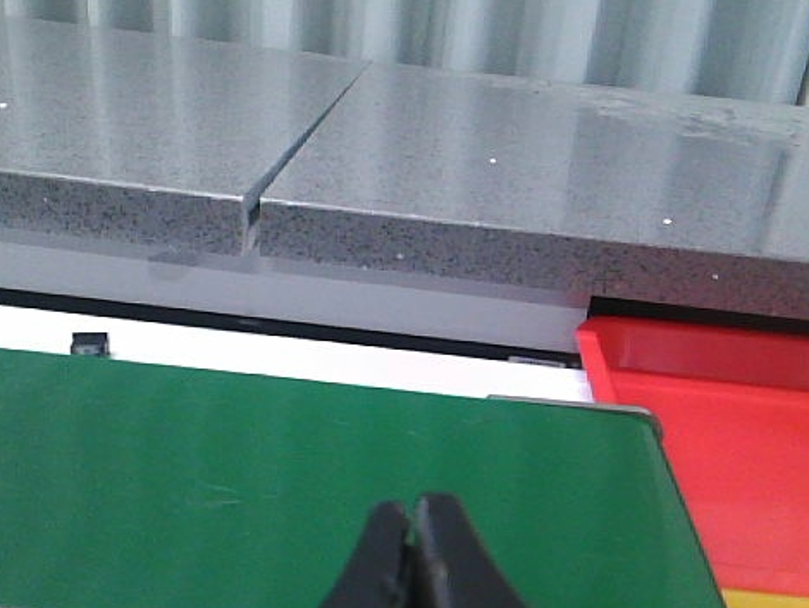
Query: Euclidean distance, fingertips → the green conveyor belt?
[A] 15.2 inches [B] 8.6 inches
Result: [B] 8.6 inches
